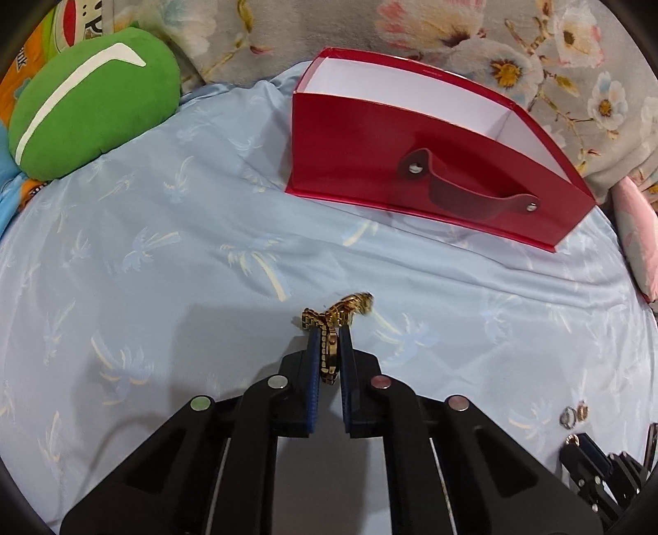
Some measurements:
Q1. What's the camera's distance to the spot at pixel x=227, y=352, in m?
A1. About 0.120 m from the camera.

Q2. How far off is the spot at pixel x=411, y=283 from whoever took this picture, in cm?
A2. Roughly 16.1 cm.

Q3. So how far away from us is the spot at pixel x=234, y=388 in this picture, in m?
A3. 0.109 m from the camera.

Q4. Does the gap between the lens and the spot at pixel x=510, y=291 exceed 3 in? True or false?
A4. True

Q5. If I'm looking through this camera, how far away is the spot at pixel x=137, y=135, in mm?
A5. Roughly 269 mm from the viewpoint.

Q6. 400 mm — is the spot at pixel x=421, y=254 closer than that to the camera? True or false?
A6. True

